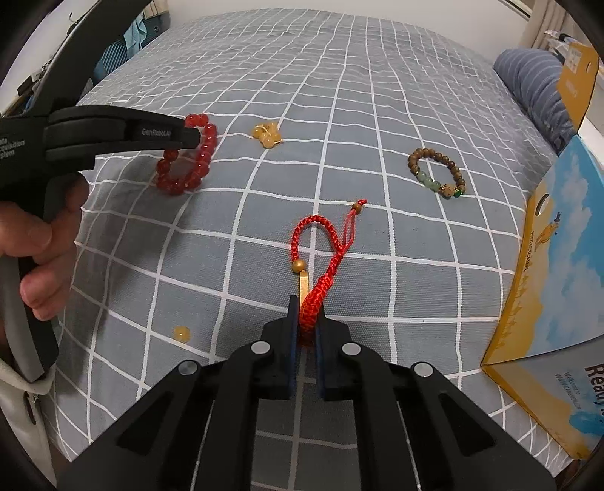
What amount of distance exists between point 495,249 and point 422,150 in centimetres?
11.3

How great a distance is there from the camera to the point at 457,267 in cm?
13.4

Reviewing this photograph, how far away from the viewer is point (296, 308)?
0.105 m

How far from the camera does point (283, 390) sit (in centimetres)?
5.9

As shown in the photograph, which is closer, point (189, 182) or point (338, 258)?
point (338, 258)

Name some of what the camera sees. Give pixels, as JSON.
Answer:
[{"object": "red cord bracelet", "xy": [315, 260]}]

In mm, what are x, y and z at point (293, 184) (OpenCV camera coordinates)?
(-10, -44, 161)

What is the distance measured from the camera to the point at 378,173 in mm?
171

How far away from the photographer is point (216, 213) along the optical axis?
5.85 inches

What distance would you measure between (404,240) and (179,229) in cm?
15.0

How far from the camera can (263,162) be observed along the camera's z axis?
174 millimetres

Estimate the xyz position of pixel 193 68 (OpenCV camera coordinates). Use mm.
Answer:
(-240, -374, 337)

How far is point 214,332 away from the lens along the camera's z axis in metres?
0.114

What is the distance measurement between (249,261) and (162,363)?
0.084m

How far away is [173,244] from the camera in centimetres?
13.7

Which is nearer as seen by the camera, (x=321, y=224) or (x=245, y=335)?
(x=245, y=335)

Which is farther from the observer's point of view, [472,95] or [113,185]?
[472,95]

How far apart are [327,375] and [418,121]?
28.7cm
